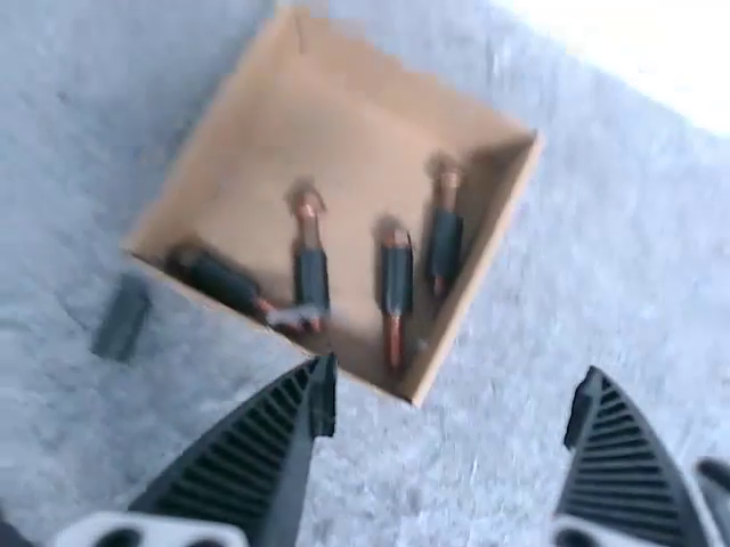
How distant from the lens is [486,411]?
284 mm

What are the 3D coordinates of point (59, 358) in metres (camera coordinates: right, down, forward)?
(-0.166, 0.044, 0.268)

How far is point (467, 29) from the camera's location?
12.99 inches

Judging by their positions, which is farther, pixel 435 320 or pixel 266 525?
pixel 435 320

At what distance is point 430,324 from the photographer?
28.7cm

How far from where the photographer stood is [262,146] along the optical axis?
0.300 m

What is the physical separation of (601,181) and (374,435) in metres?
0.205

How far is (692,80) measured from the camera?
314 mm

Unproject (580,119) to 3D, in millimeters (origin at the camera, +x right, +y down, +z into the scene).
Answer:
(127, -98, 325)

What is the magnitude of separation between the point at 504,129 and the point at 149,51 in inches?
8.38

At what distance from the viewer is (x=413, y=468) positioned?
274 millimetres

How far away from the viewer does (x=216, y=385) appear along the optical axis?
10.74 inches

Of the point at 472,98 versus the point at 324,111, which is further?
the point at 324,111

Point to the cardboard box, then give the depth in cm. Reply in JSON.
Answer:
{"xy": [342, 121], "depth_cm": 30.8}

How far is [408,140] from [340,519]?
214mm

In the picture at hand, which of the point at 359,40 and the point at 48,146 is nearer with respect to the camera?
the point at 359,40

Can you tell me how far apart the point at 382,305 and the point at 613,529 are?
0.673 ft

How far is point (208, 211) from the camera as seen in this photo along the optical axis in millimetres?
286
